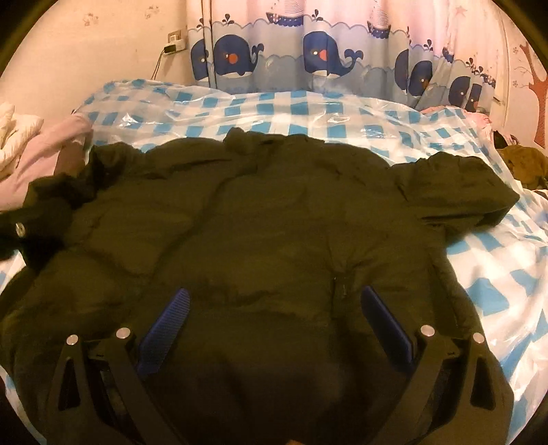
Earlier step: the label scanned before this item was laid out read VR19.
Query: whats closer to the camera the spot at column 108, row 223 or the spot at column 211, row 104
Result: spot at column 108, row 223
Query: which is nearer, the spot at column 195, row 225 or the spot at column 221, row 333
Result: spot at column 221, row 333
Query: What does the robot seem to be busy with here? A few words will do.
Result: Folding or spreading out a garment
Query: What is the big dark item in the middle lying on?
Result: It is lying on a blue and white checked cover.
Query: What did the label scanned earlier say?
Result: The label scanned earlier read VR19.
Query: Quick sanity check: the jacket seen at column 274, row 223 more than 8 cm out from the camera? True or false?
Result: true
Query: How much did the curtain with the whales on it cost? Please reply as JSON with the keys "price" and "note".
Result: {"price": null, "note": "The photo can't tell what the curtain cost."}
